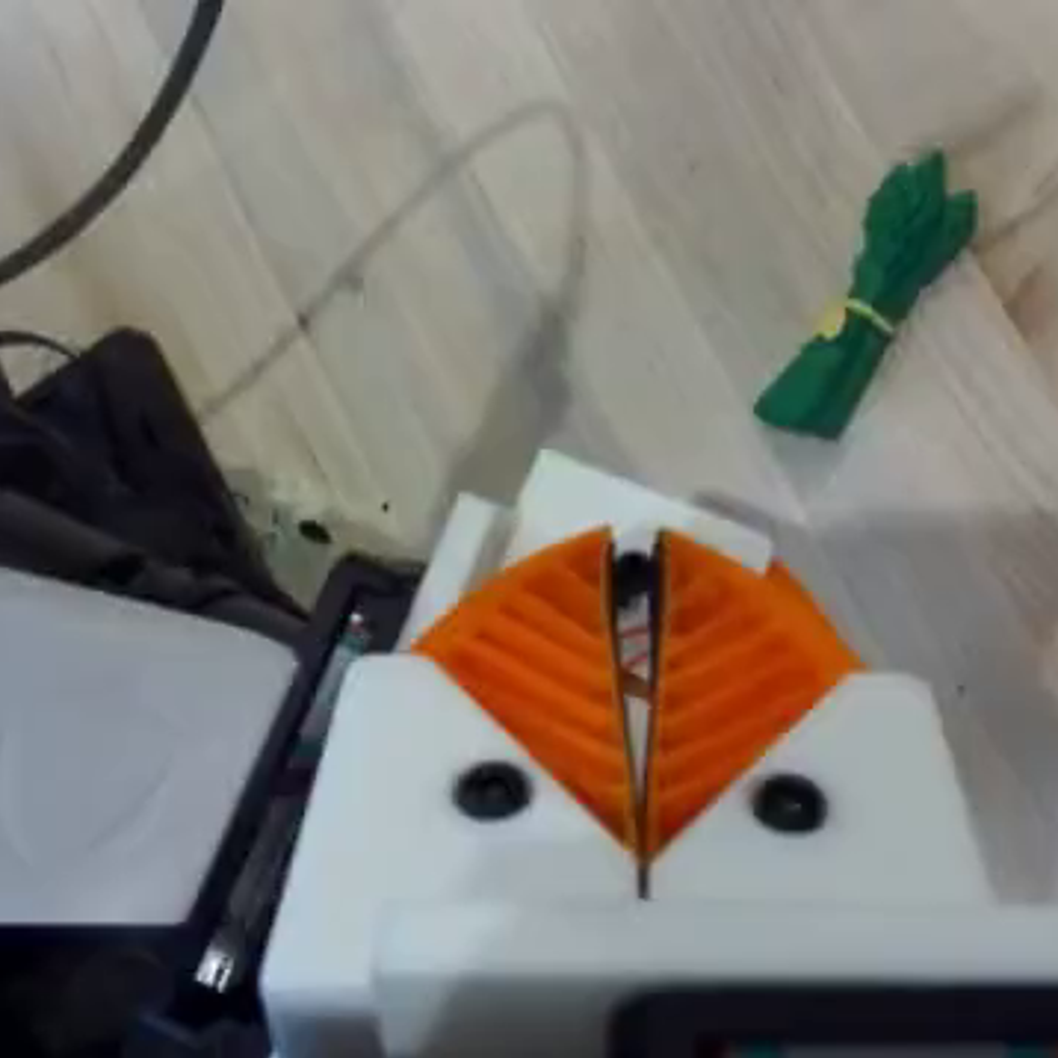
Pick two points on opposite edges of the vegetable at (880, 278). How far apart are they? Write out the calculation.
True size ≈ 9.6 cm
Opposite edges: (779, 430), (948, 177)
Size in the image = √((948 − 779)² + (430 − 177)²) = 304 px
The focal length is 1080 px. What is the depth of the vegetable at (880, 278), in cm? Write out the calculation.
Distance from the camera = focal length × true size / size in the image = 1080 × 9.6 / 304 = 34.1 cm
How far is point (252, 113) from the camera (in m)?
0.436
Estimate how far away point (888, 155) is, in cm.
37.6
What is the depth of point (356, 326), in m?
0.422
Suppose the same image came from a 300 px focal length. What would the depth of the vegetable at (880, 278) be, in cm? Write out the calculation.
Distance from the camera = focal length × true size / size in the image = 300 × 9.6 / 304 = 9.5 cm
